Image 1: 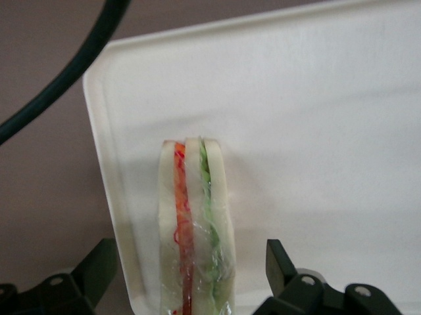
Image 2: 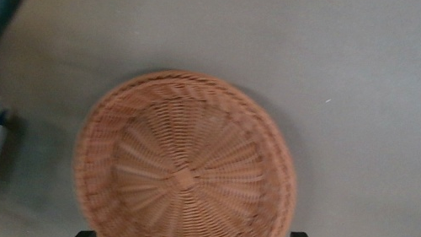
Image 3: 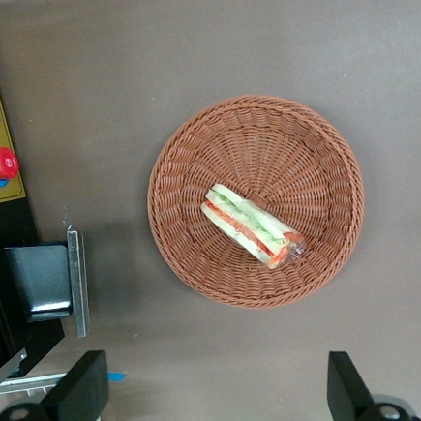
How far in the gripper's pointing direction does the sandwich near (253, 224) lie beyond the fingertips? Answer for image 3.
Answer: 31.9 centimeters
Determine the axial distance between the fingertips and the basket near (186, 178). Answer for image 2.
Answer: 28.4 centimeters
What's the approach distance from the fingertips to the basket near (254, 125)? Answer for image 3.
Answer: 38.3 centimeters
